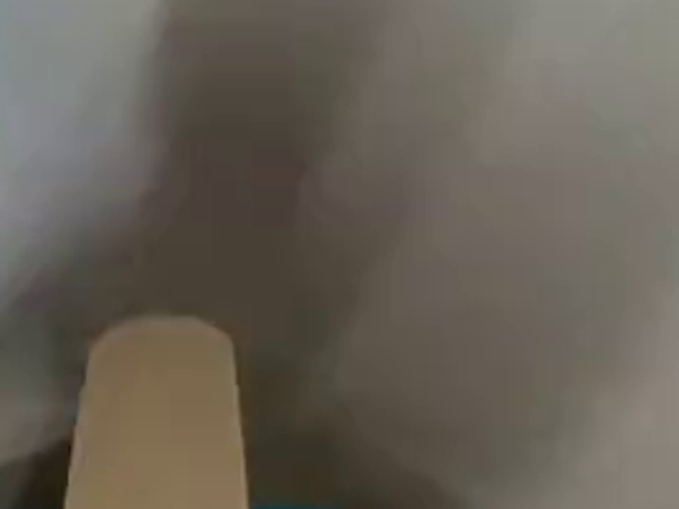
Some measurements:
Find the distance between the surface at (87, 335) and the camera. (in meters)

Roughly 0.231 meters from the viewpoint.

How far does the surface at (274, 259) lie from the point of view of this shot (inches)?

About 9.0 inches from the camera.

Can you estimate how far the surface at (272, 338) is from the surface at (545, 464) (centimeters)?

Roughly 9.1 centimeters.

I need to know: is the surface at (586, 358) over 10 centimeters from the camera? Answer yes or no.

yes

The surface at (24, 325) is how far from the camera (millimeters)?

Somewhere near 227 millimeters.

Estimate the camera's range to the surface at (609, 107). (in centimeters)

That's 22.1 centimeters.

